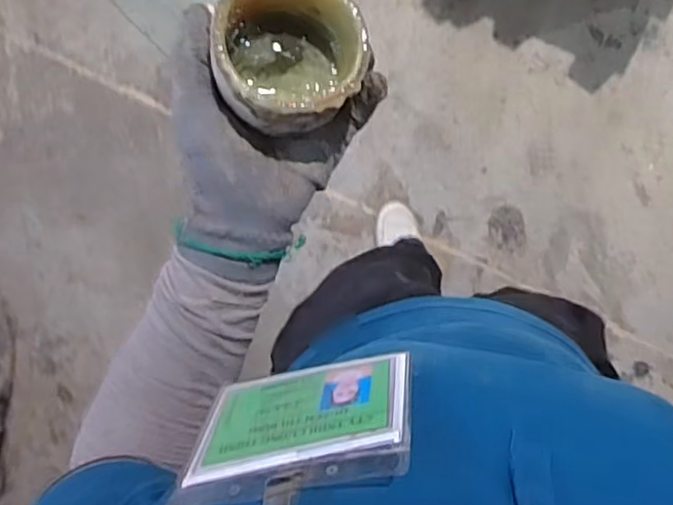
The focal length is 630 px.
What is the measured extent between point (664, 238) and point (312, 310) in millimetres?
1033

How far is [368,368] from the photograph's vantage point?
31.5cm

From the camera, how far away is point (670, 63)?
51.77 inches

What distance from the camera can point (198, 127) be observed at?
35.3cm

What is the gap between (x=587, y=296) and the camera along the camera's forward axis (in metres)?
1.37

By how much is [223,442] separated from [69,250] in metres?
1.30

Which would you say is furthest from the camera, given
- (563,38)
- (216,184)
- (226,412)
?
(563,38)

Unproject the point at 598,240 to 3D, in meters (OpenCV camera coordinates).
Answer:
(0.583, -0.025, 1.363)

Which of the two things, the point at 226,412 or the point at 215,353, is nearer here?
the point at 226,412

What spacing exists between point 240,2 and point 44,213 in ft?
4.24

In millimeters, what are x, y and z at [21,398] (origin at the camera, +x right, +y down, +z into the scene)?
(-695, 321, 1522)

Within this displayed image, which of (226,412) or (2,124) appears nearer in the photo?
(226,412)

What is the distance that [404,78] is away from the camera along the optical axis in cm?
135.1

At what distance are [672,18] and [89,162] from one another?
1.34 meters

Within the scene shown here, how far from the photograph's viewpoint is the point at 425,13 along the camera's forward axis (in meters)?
1.34

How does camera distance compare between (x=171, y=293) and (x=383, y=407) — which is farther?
(x=171, y=293)

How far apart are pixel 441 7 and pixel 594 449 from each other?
122.1 centimetres

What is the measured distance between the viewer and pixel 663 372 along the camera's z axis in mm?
1380

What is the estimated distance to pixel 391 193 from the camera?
55.02 inches

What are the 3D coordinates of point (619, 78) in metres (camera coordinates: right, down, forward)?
(0.620, -0.381, 1.318)

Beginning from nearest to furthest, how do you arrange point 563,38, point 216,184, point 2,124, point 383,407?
point 383,407 → point 216,184 → point 563,38 → point 2,124

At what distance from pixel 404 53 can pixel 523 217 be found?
445 millimetres

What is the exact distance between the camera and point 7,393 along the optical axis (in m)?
1.53
